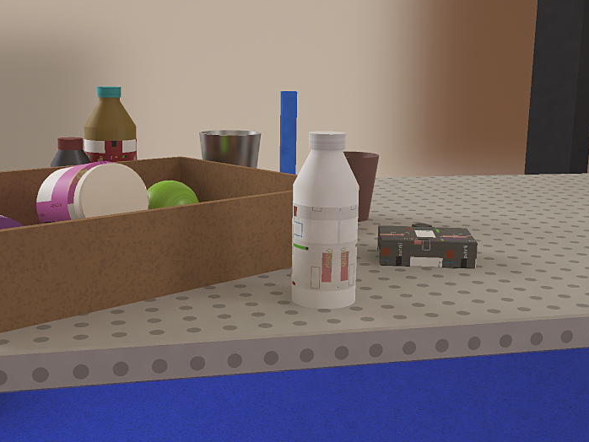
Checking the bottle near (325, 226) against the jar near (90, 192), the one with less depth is the bottle.
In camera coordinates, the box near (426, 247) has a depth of 767 millimeters.
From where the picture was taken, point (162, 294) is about 658 millimeters away.
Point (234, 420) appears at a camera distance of 2431 millimeters.
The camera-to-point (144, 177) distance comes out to 973 millimeters.
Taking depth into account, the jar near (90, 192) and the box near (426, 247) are 330 millimeters apart.
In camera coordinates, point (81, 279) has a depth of 602 millimeters.
